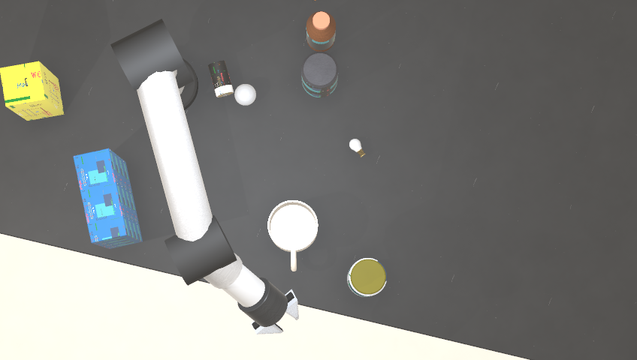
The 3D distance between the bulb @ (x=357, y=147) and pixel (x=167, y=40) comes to 0.55 m.
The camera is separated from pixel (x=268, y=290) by 2.39 m.
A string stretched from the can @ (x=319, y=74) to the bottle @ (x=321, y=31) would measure 0.08 m.
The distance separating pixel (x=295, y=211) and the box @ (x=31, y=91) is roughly 0.53 m.
